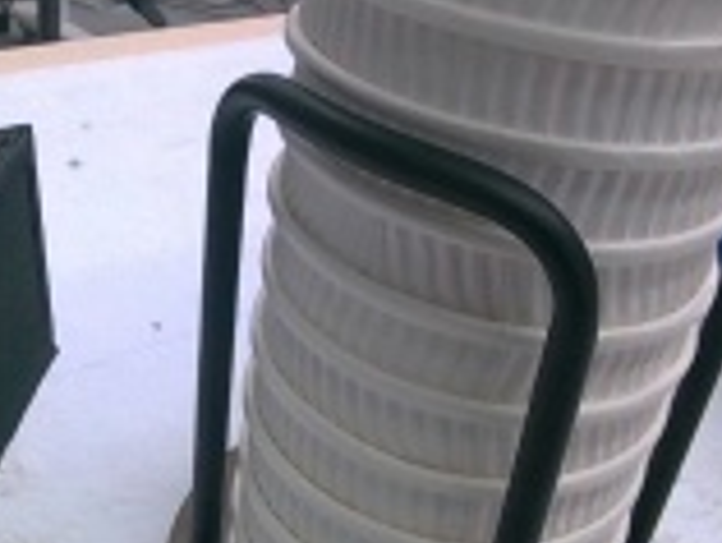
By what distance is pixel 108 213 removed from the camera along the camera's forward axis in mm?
356

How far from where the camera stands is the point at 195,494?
20.3 cm

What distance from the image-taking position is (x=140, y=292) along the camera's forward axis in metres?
0.320

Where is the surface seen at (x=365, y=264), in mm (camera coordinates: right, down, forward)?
(0, -1, 149)

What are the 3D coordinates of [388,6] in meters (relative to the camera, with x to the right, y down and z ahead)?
(0.004, -0.035, 0.128)

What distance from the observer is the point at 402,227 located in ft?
0.464

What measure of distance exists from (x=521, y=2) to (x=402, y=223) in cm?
3.6

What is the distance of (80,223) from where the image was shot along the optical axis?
1.141 feet

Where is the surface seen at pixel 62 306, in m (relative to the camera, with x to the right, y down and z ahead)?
(-0.093, 0.010, 0.308)

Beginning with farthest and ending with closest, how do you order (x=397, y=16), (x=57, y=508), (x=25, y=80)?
(x=25, y=80) > (x=57, y=508) > (x=397, y=16)

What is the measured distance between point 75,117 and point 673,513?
281 millimetres

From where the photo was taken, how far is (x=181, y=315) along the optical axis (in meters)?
0.312

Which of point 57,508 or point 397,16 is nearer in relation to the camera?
point 397,16

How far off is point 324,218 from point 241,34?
0.406 meters

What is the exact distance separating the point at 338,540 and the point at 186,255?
18.2 centimetres

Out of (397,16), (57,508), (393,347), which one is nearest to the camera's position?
(397,16)

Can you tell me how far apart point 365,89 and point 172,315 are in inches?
7.43

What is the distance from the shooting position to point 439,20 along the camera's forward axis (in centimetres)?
12.5

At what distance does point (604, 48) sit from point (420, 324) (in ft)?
0.157

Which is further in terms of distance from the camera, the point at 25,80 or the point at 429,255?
the point at 25,80

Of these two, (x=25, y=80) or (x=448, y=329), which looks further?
(x=25, y=80)

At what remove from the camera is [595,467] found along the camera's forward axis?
16.7 centimetres

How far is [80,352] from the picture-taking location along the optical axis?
28.9 cm
